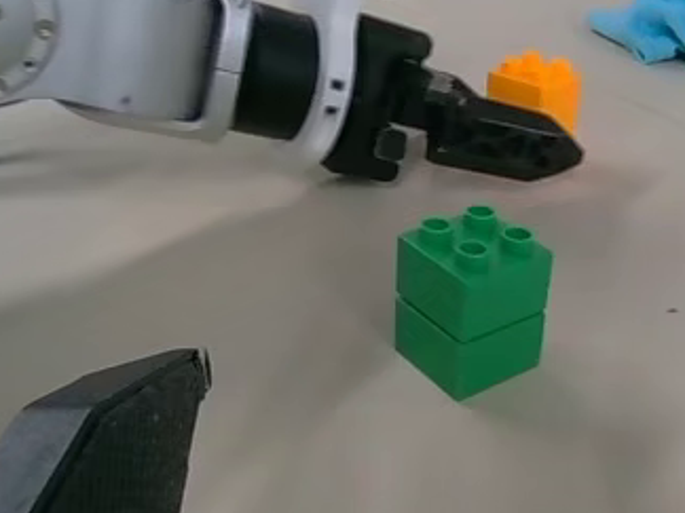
| the spot at pixel 544,353 z-depth | 10.0 in |
| the spot at pixel 227,250 depth estimate | 12.4 in |
| the spot at pixel 104,64 camera range | 11.3 in |
| Distance (the spot at pixel 650,136, the spot at pixel 151,370) | 15.0 in |
| the spot at pixel 650,136 depth estimate | 16.5 in |
| the spot at pixel 288,32 → the spot at pixel 544,353 length | 5.8 in |
